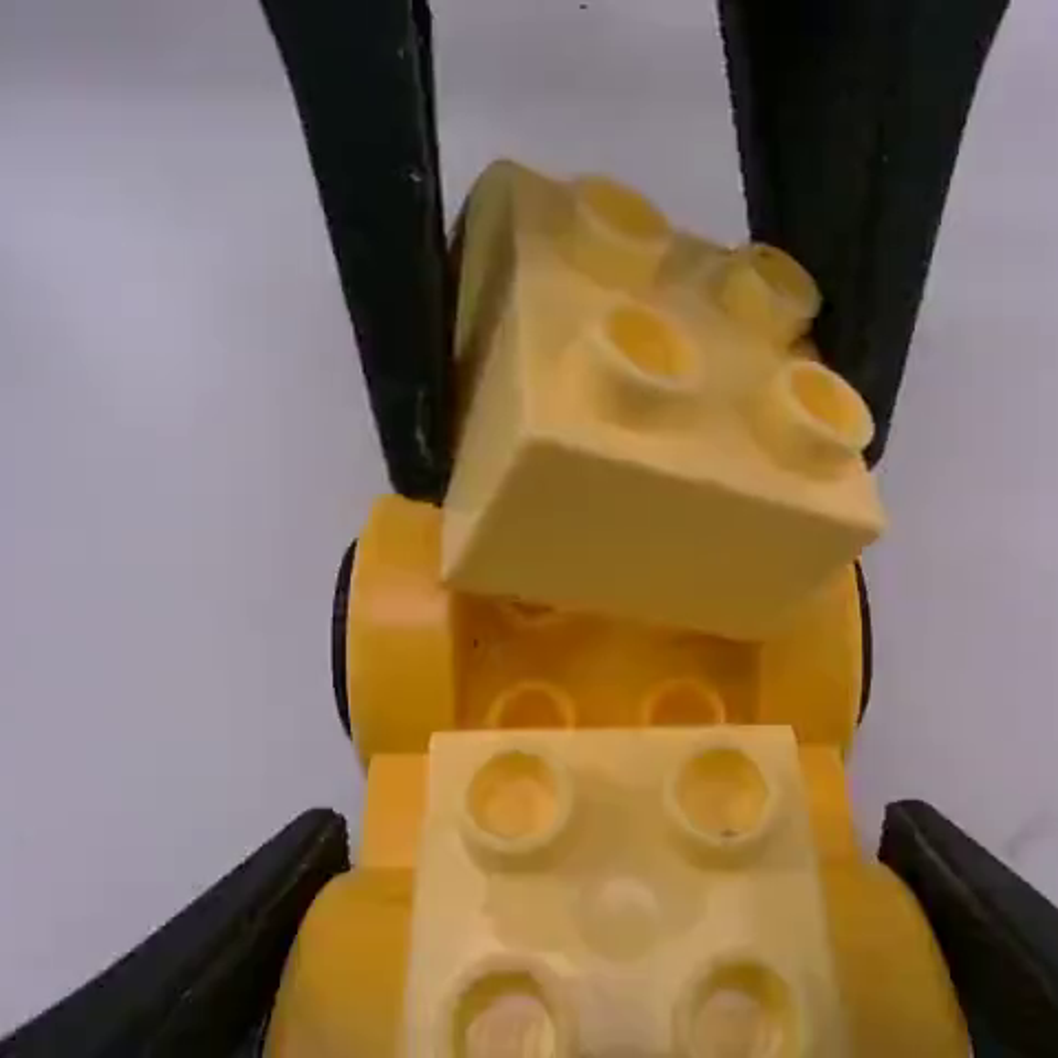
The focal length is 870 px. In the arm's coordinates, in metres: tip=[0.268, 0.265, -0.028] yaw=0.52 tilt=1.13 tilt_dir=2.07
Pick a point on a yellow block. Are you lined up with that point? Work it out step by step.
Yellow block: pixel (660, 536)
Going straight down, the gripper lands at: (623, 856)
Offset right in the picture ≈ 0.001 m
Offset up in the picture ≈ 0.012 m
Picture right, in the arm's axes = (cos(yaw), sin(yaw)) = (cos(0.52), sin(0.52)) = (0.868, 0.497)
Picture up, in the arm's axes = (-sin(yaw), cos(yaw)) = (-0.497, 0.868)
Move = offset right × picture right + offset up × picture up = 0.001 × (0.868, 0.497) + 0.012 × (-0.497, 0.868) = (-0.005, 0.011) m
New position = tip + move = (0.268, 0.265) + (-0.005, 0.011) = (0.263, 0.276) m
Length of the move = √((-0.005)² + 0.011²) = 0.012 m
Lined up (within 0.02 m)? 0.012 < 0.02, so yes
